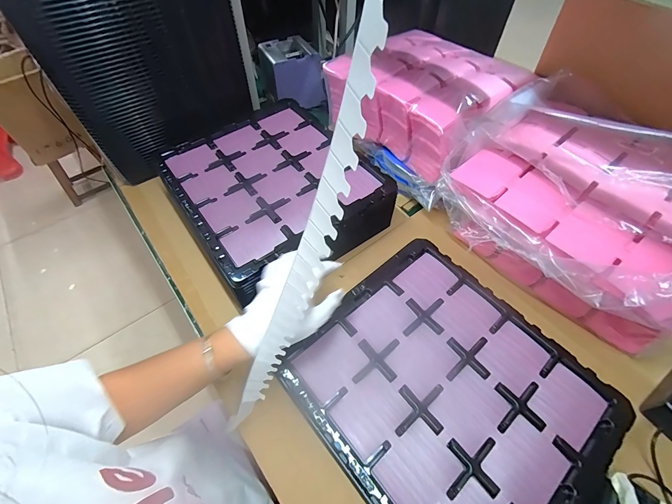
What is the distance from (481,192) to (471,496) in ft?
1.308

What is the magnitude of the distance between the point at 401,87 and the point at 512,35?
736 millimetres

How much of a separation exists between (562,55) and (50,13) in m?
0.915

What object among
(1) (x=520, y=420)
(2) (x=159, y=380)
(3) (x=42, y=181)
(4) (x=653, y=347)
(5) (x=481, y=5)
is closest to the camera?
(2) (x=159, y=380)

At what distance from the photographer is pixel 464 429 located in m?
0.424

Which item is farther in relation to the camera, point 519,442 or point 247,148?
point 247,148

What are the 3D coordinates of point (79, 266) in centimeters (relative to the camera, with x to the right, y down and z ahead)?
(-124.5, 6.7, 148.5)

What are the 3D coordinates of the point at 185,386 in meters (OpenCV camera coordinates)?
(-0.189, 0.168, 0.394)

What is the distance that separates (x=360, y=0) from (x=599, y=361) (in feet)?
3.036

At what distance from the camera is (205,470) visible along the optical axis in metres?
0.364

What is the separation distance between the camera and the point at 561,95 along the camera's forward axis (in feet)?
2.043

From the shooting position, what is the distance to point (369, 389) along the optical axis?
0.449m

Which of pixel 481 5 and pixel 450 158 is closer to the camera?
pixel 450 158

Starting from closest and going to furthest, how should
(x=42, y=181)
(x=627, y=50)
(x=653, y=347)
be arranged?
(x=653, y=347), (x=627, y=50), (x=42, y=181)

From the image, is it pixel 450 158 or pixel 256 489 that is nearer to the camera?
pixel 256 489

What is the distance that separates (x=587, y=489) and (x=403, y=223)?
0.452 metres

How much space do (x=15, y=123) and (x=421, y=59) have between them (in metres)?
1.650

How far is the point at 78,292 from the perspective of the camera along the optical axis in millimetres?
1473

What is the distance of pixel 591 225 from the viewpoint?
1.463 feet

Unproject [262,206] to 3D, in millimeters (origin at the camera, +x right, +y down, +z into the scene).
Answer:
(-130, -81, 551)

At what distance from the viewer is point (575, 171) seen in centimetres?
49.9

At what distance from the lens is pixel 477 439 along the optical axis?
419mm

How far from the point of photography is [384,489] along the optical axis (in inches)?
15.01
